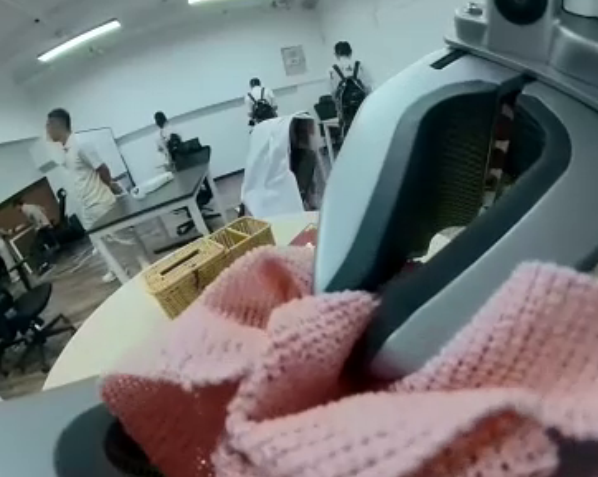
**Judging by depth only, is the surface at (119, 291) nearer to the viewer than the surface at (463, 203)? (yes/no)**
no

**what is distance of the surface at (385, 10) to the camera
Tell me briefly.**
The depth of the surface at (385, 10) is 2.705 meters.

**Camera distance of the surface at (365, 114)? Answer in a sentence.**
The estimated depth of the surface at (365, 114) from the camera is 0.099 meters.

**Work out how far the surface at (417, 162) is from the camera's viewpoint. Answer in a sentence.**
The surface at (417, 162) appears at a camera distance of 0.082 meters.

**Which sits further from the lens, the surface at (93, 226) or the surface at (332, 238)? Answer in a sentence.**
Of the surface at (332, 238) and the surface at (93, 226), the one sitting further away is the surface at (93, 226).

